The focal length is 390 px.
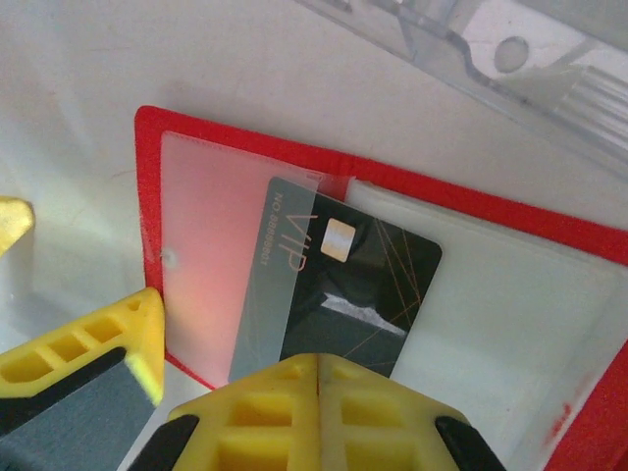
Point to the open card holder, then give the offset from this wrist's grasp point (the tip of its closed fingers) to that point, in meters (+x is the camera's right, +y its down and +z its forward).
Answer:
(211, 217), offset (-0.037, -0.040, 0.042)

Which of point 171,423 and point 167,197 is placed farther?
point 167,197

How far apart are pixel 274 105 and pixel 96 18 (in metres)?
0.082

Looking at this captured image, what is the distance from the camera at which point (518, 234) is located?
9.7 centimetres

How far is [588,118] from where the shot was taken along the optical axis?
85 mm

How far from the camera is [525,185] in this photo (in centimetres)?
9.4

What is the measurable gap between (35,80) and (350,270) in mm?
160

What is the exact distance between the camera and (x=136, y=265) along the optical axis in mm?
166

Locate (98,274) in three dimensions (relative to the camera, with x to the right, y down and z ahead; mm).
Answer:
(-100, 18, 180)

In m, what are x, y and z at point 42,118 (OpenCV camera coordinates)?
(-0.120, -0.052, 0.170)

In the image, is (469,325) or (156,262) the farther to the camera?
(156,262)

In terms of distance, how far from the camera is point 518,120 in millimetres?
91

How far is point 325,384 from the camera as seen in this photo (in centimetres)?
7.5

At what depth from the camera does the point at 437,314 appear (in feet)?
0.367

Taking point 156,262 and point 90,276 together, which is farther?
point 90,276

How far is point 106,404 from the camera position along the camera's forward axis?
0.117 m

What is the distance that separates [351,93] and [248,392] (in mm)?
80

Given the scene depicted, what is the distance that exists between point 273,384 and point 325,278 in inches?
1.90
